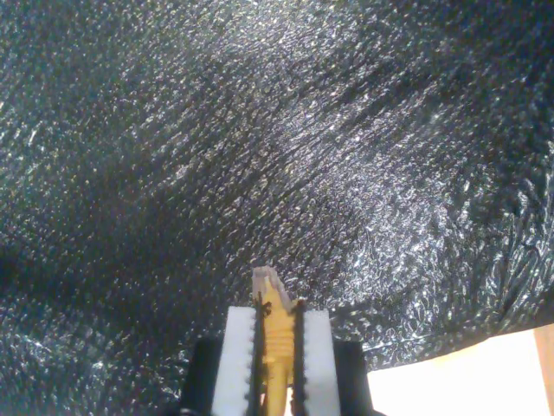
How far into the scene is the surface at (359, 244), counting from the camera, in centimeters? Digits only.
33
How distant is the black bubble wrap at (260, 157) from the surface at (63, 210), in centimeters? Digits only.
13
what depth is the black bubble wrap at (260, 157) at
I need it in centimeters. Digits only.
32
Is the surface at (63, 210) nearer than 15 cm to the camera or not? Yes or no?
no
